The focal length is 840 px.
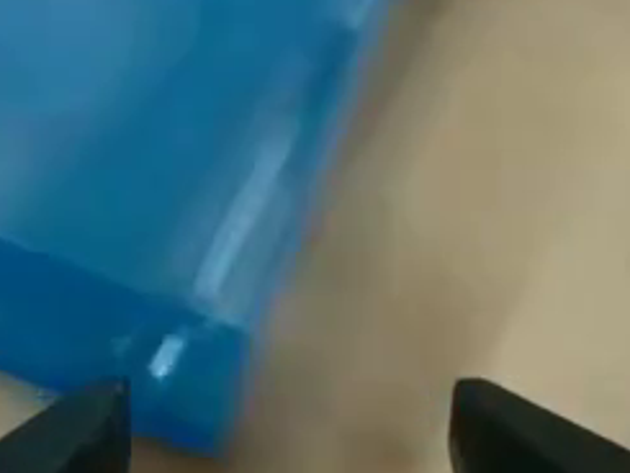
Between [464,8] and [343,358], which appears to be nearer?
[343,358]

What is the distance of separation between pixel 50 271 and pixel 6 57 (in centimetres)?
3.7

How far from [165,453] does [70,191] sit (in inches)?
1.68

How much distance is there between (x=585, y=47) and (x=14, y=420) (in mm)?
119

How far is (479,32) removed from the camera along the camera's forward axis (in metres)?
0.157

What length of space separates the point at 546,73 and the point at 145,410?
3.67 inches

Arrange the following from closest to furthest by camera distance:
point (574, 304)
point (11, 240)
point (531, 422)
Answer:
point (531, 422) < point (11, 240) < point (574, 304)

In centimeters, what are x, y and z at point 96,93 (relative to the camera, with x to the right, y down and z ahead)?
(-3.5, -2.3, 13.1)

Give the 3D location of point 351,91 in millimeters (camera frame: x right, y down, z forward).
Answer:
(6, -25, 146)

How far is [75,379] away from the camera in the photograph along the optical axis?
0.116 meters

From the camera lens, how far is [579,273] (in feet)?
0.472

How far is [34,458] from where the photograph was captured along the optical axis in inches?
2.96

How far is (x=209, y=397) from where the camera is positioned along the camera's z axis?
4.69 inches

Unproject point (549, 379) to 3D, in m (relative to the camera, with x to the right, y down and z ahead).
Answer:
(0.037, 0.023, 0.137)

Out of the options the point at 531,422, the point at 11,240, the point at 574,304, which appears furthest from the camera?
the point at 574,304

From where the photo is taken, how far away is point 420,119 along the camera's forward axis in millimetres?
149

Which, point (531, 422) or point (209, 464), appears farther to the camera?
point (209, 464)

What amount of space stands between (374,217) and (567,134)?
38 millimetres

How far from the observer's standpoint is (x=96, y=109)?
130mm

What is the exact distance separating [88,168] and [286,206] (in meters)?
0.031

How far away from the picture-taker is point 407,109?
5.88 inches

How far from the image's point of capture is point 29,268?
12.1 cm
